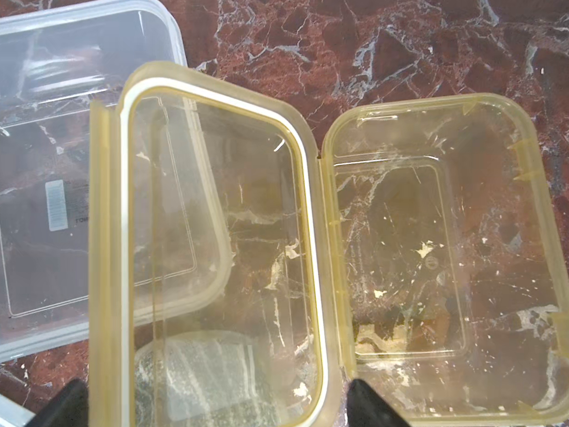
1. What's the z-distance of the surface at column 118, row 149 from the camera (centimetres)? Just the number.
10.9
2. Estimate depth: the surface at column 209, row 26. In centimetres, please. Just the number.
25.8
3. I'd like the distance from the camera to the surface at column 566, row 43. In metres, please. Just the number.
0.344
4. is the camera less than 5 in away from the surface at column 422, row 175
no
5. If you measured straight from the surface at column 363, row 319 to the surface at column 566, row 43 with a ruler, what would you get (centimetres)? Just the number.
30.7
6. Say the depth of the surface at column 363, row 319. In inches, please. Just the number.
9.6
